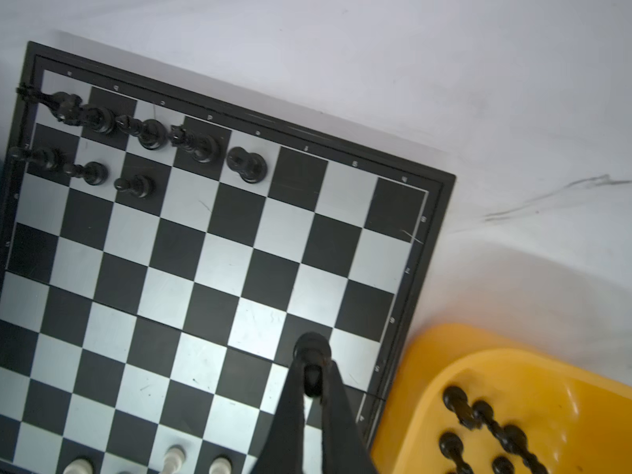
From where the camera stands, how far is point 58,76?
0.18 m

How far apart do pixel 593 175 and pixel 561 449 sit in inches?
7.80

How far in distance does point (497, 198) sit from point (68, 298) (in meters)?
0.34

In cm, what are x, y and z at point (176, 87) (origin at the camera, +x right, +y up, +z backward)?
(-9.9, 9.9, -18.1)

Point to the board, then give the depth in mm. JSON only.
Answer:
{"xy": [204, 263], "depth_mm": 194}

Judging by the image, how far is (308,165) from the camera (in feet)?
0.61

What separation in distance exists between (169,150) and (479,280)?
0.25 m

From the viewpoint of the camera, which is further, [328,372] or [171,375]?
[171,375]

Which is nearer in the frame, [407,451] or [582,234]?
[407,451]

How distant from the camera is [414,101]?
0.20 meters

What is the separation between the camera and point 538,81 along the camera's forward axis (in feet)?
0.64

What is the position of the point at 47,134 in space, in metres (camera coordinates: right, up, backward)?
(-0.197, 0.071, -0.187)

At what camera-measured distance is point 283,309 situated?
0.643ft

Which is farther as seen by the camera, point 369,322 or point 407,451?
point 369,322

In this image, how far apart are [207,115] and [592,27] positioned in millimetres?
286

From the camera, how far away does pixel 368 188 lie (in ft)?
0.61

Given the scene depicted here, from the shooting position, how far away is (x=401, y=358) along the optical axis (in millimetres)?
214

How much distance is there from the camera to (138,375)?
204 mm
